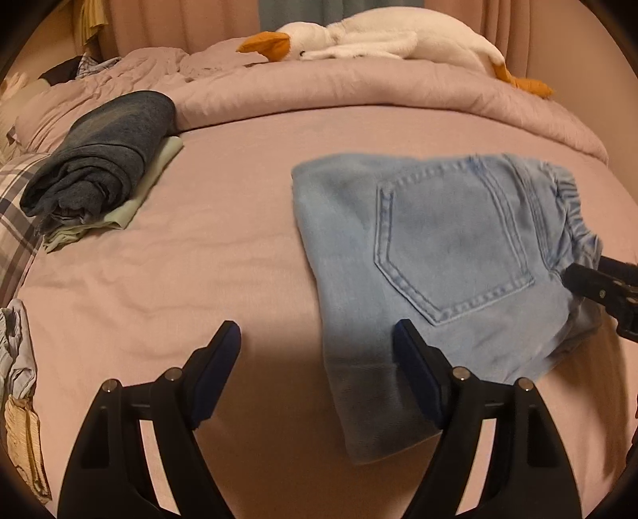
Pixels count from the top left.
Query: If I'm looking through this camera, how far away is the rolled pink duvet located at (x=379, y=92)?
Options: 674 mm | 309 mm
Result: 309 mm
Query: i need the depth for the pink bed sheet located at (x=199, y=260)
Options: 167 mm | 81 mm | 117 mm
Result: 167 mm
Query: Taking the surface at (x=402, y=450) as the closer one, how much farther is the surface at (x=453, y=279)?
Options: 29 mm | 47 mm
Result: 47 mm
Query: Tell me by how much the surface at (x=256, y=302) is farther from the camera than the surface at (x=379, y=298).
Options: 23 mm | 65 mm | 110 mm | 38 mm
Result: 23 mm
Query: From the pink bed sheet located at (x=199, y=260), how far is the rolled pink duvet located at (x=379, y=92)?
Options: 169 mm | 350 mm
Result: 350 mm
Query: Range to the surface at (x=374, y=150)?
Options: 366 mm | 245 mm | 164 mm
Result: 245 mm
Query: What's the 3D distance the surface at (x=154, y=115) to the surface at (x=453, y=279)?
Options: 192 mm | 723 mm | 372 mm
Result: 372 mm
